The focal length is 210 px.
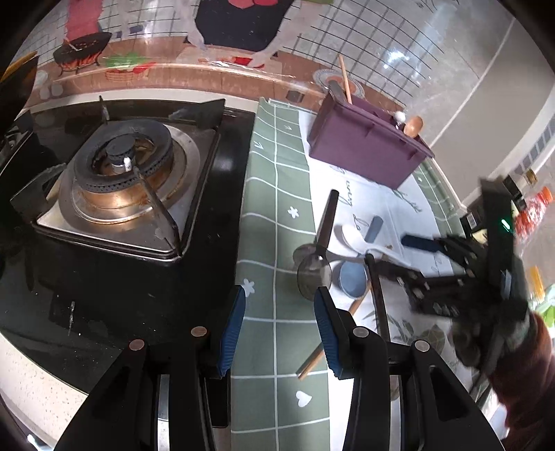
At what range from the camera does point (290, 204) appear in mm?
240

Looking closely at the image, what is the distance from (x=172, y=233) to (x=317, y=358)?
0.495 feet

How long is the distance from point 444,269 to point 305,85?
17.19 inches

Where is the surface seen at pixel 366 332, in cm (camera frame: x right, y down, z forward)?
(3.5, 3.9, 7.3)

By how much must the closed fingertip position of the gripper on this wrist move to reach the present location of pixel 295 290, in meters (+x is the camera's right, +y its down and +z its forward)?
(0.016, 0.015, 0.056)

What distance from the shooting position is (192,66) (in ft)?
0.96

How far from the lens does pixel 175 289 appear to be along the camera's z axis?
15.0 centimetres

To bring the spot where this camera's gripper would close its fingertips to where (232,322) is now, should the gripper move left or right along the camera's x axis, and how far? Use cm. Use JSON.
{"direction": "left", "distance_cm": 2.0}

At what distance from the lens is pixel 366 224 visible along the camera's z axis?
27.1 centimetres

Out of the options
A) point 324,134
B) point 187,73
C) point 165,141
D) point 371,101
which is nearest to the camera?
point 165,141

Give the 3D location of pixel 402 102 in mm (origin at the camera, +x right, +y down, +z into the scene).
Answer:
(283, -303, 356)

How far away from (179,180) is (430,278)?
263mm

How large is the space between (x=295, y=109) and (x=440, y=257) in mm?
400

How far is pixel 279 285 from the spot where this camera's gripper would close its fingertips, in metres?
0.05

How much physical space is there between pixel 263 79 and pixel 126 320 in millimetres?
430

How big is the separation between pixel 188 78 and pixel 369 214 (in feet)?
1.37

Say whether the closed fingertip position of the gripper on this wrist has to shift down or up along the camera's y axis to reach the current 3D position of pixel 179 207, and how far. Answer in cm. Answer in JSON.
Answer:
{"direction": "up", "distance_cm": 6.0}

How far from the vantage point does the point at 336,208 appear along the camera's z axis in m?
0.26

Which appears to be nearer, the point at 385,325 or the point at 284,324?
the point at 284,324

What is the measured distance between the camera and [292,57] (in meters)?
0.30

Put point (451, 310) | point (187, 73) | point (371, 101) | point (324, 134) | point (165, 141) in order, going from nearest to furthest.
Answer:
point (451, 310)
point (165, 141)
point (324, 134)
point (187, 73)
point (371, 101)

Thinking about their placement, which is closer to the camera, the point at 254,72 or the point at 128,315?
the point at 128,315

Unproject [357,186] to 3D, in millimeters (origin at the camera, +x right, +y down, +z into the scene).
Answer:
(121, -75, 307)

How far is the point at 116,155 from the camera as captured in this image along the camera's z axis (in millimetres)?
156

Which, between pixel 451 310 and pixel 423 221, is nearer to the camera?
pixel 451 310

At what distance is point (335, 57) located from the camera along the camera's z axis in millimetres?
294

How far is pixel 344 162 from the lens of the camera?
307 millimetres
